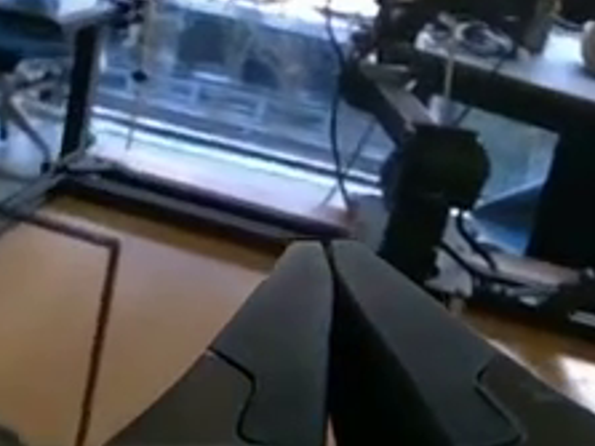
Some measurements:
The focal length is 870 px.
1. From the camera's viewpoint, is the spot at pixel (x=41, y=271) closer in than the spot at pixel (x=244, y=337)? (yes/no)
No
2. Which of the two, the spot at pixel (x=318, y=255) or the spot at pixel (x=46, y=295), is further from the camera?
The spot at pixel (x=46, y=295)
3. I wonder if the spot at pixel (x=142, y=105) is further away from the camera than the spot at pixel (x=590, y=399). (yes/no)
Yes
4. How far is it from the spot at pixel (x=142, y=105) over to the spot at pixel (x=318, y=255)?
Approximately 3307 mm
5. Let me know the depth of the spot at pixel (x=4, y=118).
Approximately 3231 mm
